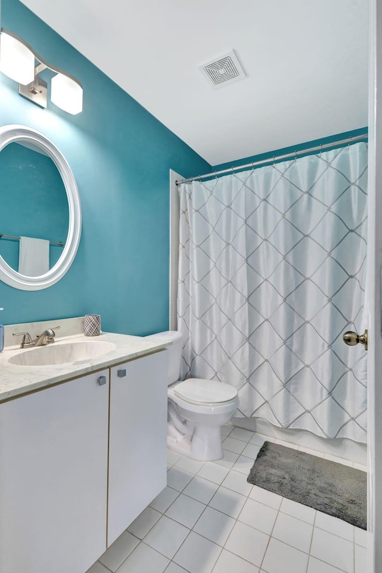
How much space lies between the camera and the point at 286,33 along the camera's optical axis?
4.40ft

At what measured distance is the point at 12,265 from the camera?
1.16m

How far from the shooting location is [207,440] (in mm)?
1704

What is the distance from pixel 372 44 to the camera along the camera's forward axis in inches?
21.0

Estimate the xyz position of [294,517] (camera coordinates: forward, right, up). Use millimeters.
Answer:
(1281, 490, -1094)

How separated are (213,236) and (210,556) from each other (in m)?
1.80

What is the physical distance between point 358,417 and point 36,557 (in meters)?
1.71

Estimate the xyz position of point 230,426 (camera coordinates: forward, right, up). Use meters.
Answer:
(2.11, 0.31, -1.09)

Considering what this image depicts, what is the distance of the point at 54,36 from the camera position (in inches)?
52.1

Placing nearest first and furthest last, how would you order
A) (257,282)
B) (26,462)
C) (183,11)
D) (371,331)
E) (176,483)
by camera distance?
(371,331), (26,462), (183,11), (176,483), (257,282)

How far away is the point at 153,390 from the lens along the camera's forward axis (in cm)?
119

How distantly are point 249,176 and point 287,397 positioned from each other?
1595mm

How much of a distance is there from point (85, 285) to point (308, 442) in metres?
1.78

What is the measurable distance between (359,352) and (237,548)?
1196 mm

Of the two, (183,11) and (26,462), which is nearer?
(26,462)

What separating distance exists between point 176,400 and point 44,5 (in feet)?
6.92

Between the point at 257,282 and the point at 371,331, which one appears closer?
the point at 371,331

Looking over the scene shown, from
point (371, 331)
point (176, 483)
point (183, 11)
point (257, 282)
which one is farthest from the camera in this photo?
point (257, 282)

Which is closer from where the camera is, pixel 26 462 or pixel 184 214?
pixel 26 462

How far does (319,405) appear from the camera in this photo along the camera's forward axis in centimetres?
175

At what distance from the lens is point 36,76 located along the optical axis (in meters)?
1.22

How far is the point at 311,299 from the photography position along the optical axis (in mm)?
1784

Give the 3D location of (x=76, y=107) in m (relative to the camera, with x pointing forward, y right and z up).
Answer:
(1.30, -0.55, 0.86)
